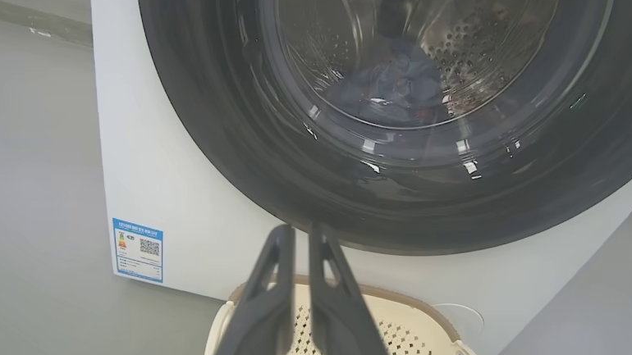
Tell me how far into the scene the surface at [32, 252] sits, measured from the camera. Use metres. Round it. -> It's 0.60 m away.
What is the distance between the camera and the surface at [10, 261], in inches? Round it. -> About 23 in from the camera.
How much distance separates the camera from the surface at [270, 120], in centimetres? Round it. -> I'd say 40 cm.
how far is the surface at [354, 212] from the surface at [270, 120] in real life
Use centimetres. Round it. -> ~13 cm
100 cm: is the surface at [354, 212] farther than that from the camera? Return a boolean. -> false
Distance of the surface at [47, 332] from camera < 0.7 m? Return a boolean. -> true
